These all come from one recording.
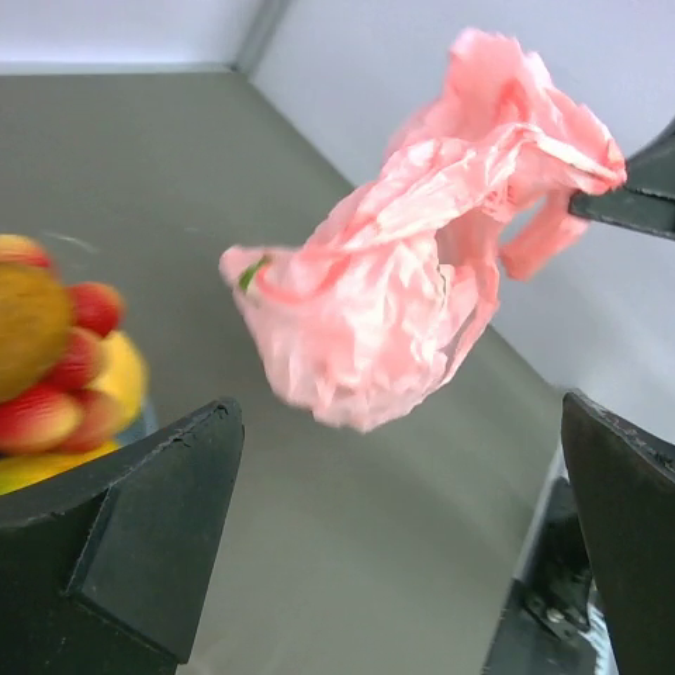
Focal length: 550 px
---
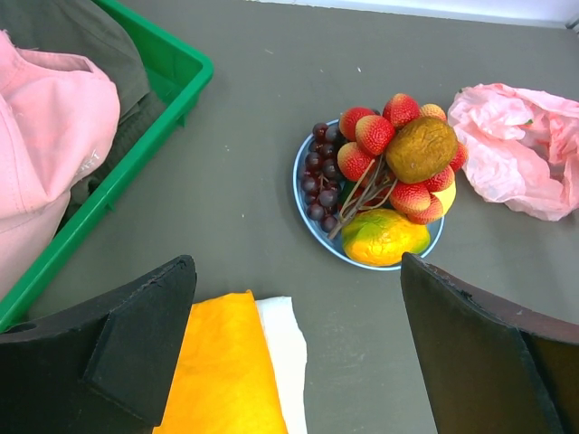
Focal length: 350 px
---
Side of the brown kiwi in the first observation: left.
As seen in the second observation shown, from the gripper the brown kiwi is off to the right.
